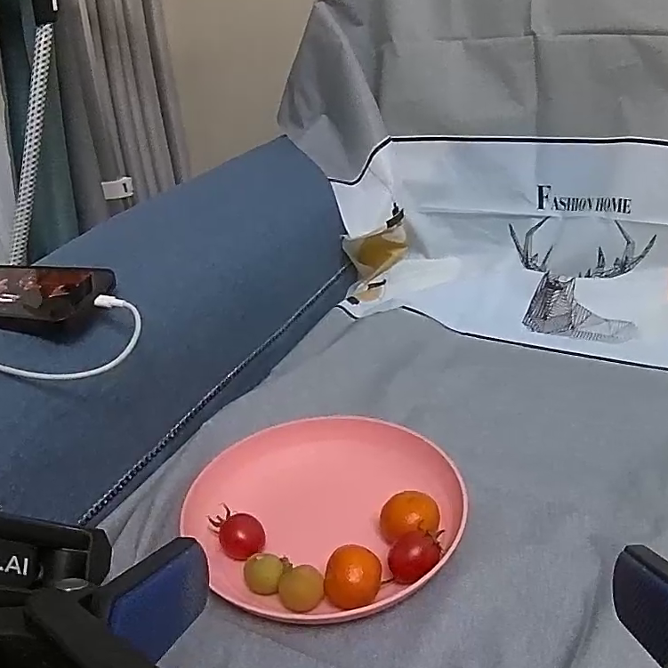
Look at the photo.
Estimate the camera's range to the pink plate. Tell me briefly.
49.3 centimeters.

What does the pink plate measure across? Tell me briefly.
19.7 centimeters, roughly.

